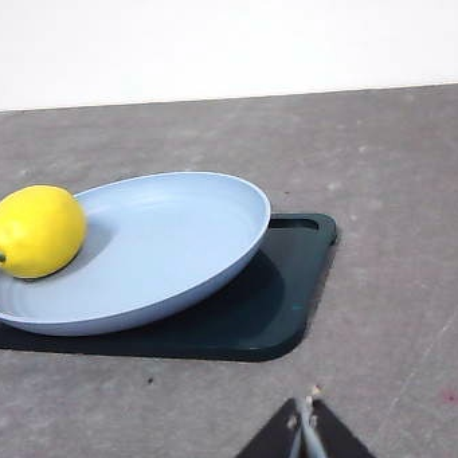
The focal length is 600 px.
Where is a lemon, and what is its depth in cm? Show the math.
Position in the image: (34, 231)
Endpoints: (2, 199), (66, 263)
Apparent span = √((66 - 2)² + (263 - 199)²) = 91 px
Actual span ≈ 5.8 cm
Depth = focal length · actual span / apparent span = 600 · 5.8 / 91 = 38.2 cm
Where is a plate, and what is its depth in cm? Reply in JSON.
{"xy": [172, 235], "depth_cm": 44.5}
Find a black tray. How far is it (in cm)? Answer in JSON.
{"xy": [253, 320], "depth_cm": 35.6}
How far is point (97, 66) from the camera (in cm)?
78.6
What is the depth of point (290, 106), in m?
0.71
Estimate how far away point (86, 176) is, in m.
0.60
